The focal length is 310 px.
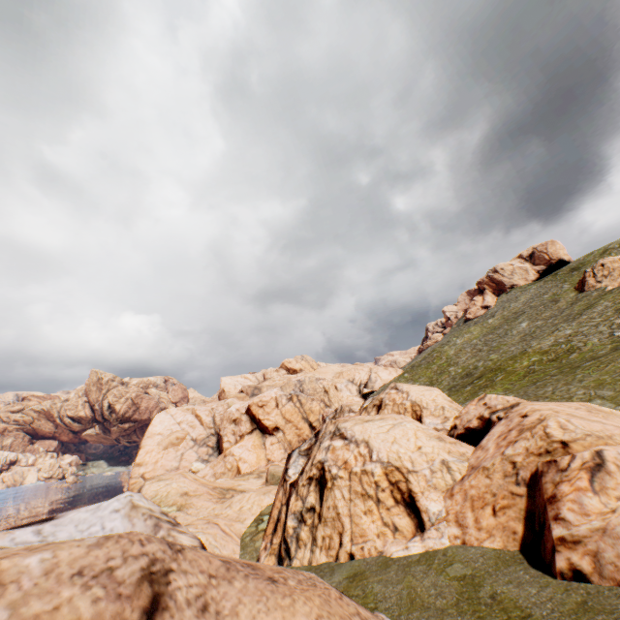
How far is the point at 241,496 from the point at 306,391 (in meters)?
48.8

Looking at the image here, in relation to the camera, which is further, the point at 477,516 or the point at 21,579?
the point at 477,516

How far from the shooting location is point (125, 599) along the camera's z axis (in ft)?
16.2

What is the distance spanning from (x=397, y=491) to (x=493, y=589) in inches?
242

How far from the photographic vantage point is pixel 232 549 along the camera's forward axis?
18672mm

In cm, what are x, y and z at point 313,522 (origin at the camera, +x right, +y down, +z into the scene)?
(18, 1108, 1616)

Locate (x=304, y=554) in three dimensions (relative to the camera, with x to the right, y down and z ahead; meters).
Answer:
(-0.27, 12.27, 15.55)

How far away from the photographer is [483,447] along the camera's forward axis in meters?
14.9

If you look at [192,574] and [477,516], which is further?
[477,516]

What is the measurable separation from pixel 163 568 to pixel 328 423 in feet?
50.2

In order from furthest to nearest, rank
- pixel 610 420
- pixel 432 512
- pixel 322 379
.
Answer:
pixel 322 379, pixel 610 420, pixel 432 512

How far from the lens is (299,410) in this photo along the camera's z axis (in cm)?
6906

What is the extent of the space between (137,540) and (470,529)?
1115cm

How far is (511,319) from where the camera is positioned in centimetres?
7788

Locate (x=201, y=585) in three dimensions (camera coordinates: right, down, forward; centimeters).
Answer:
(-210, 535, 602)

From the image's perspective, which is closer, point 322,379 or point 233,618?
point 233,618

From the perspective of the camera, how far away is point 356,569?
1228 centimetres

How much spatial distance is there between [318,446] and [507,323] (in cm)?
7592

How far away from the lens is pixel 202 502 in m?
29.8

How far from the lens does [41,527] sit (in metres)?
7.80

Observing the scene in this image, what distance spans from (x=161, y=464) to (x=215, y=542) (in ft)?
198

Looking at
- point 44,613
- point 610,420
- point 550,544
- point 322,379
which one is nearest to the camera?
point 44,613

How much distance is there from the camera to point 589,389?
22.5 metres
